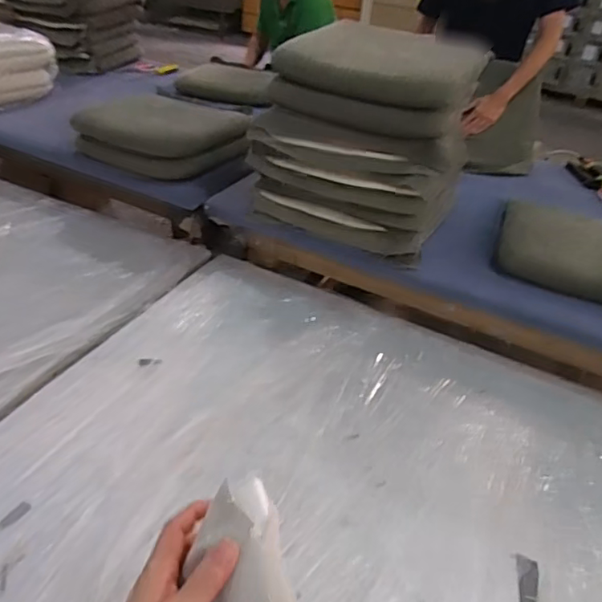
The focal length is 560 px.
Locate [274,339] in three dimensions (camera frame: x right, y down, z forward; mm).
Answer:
(-62, 87, 1278)

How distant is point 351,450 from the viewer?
41.80 inches

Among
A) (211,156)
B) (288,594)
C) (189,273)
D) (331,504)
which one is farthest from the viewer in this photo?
(211,156)

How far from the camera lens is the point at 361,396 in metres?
1.16

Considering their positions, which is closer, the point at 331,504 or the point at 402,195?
the point at 331,504

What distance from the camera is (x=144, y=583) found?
1.443 ft

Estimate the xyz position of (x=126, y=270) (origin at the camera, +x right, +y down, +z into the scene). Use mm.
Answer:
(-457, -81, 1460)

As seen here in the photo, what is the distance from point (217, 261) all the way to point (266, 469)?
0.69m

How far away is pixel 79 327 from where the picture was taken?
1.26 m

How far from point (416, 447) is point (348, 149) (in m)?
0.67

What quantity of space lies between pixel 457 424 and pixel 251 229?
764 mm

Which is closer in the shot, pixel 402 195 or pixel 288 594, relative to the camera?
pixel 288 594

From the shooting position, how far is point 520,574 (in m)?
0.88

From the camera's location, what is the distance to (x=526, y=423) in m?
1.15

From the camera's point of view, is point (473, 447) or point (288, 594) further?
point (473, 447)

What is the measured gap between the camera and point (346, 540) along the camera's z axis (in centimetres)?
91.5

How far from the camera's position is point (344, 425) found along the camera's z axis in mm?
1108

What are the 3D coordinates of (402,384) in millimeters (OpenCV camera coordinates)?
(219, 181, 1203)

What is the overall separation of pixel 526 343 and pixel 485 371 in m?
0.14

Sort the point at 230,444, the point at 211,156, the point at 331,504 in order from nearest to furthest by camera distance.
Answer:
the point at 331,504
the point at 230,444
the point at 211,156

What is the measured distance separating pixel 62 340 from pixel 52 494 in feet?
1.30

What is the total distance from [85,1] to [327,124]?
4.898ft

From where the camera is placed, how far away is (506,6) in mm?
1818
